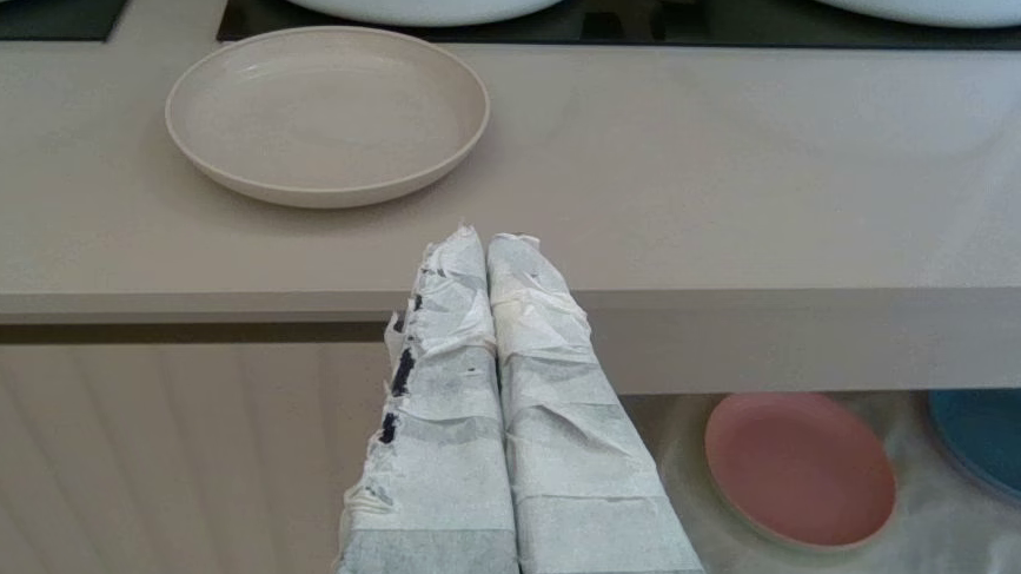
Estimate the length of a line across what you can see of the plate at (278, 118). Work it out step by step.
Physical span ≈ 19.7 cm
Edge pixels: (164, 118), (489, 118)
Span in the image = 489 − 164 = 325 px
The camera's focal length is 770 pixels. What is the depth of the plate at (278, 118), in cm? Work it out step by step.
Depth = focal length × physical span ÷ span in the image = 770 × 19.7 ÷ 325 = 46.7 cm
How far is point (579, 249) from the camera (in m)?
0.426
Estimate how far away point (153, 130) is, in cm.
49.0
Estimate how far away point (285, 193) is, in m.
0.417
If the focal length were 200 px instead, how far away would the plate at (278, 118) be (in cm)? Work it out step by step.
Depth = focal length × physical span ÷ span in the image = 200 × 19.7 ÷ 325 = 12.1 cm
